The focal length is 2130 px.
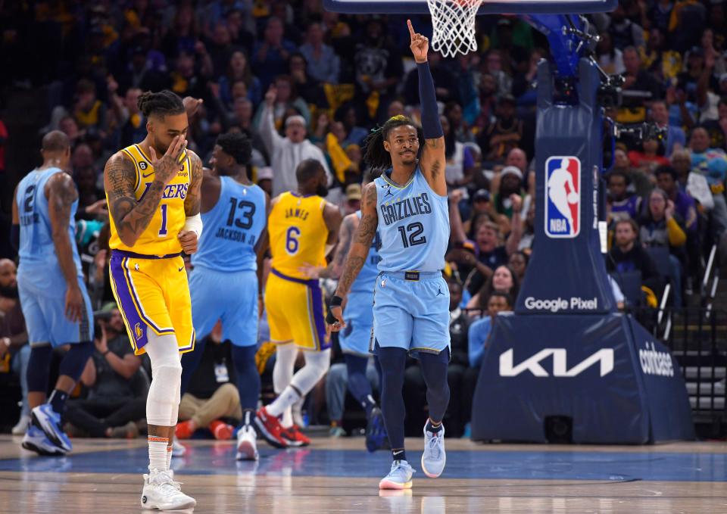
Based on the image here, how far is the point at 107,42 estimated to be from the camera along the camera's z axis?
119 ft

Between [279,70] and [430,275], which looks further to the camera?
[279,70]

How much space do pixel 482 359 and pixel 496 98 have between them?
11.0 metres

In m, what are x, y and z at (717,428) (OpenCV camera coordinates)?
(3.74, 1.81, 22.52)

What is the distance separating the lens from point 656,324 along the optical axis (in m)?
22.8

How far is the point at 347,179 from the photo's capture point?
101 feet

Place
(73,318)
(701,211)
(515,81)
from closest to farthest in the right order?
(73,318) → (701,211) → (515,81)

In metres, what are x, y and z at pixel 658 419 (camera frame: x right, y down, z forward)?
(2.74, 1.52, 19.83)

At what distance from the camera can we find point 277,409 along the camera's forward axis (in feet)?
62.7

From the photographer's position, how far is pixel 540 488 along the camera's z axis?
12964 mm

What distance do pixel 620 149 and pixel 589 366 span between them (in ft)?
32.3

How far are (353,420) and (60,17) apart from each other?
1567 cm

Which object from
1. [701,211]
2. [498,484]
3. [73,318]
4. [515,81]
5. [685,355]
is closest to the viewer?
[498,484]

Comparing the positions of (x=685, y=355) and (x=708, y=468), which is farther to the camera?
(x=685, y=355)

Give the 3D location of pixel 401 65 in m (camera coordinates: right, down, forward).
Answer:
(0.61, -3.05, 33.92)

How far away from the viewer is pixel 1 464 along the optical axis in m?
16.5

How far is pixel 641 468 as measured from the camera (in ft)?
50.0

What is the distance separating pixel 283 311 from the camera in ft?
64.3

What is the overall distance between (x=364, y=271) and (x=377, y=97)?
1370 centimetres

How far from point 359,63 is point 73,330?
16.5m

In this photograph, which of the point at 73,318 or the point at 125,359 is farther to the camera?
the point at 125,359

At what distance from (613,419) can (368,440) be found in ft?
7.77

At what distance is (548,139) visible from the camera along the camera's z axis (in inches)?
782
